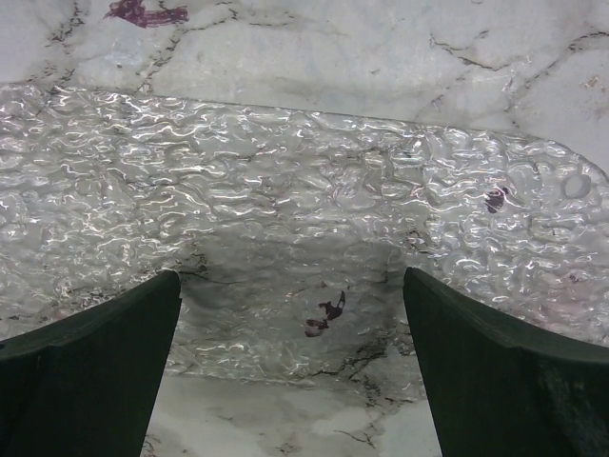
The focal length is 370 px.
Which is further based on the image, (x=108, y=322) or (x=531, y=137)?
(x=531, y=137)

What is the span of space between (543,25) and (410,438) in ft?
0.59

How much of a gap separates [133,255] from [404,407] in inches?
5.42

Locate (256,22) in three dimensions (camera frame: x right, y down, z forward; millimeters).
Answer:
(-18, -74, 131)

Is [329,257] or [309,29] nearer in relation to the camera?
[309,29]

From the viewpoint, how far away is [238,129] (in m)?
0.14

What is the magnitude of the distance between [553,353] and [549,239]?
103 mm

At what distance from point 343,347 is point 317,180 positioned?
0.241 feet

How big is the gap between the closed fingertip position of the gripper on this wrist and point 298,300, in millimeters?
13

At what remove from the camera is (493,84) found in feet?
0.44

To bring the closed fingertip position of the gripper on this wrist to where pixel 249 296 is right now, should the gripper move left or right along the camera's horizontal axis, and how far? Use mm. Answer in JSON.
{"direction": "left", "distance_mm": 18}

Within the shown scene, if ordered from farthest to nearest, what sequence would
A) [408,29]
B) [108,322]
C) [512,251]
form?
[512,251] > [408,29] > [108,322]

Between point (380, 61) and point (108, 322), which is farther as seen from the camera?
point (380, 61)

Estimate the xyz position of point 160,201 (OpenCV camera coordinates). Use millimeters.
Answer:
(-58, -12, 147)

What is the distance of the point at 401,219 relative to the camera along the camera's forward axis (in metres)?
0.15

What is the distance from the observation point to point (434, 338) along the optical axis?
113 mm

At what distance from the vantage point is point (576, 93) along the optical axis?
13.6 centimetres

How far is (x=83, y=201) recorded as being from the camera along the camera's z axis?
147 mm

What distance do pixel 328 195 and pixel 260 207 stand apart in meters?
0.03

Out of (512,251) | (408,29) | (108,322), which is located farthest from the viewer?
(512,251)

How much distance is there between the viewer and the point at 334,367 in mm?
166

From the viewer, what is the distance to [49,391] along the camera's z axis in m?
0.07

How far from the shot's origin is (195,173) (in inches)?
5.68

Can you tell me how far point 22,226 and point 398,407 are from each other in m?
0.18

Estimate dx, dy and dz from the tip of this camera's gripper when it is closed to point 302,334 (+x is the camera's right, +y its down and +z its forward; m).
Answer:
(0.003, 0.025, 0.012)

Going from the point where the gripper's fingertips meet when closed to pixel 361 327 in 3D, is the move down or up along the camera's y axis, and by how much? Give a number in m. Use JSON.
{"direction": "down", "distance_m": 0.022}

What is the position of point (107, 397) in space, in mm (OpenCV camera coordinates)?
(-50, 42, 93)
